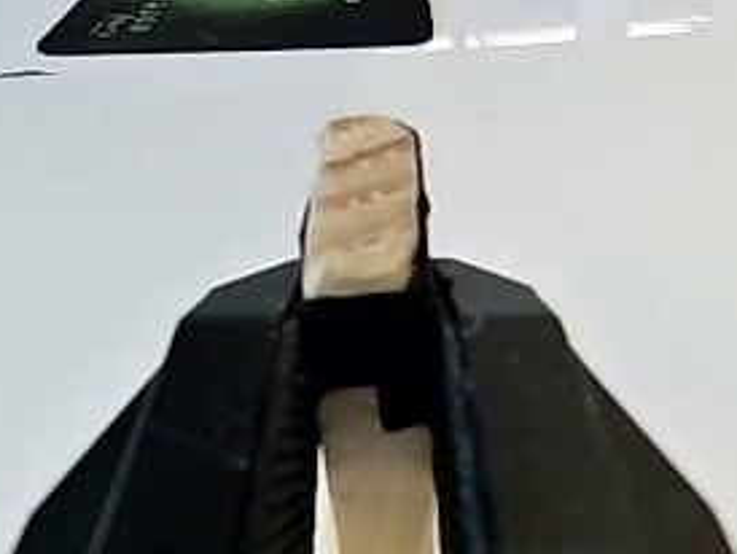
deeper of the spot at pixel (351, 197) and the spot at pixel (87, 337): The spot at pixel (87, 337).
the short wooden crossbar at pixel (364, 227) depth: 9 cm.
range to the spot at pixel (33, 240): 32 cm.
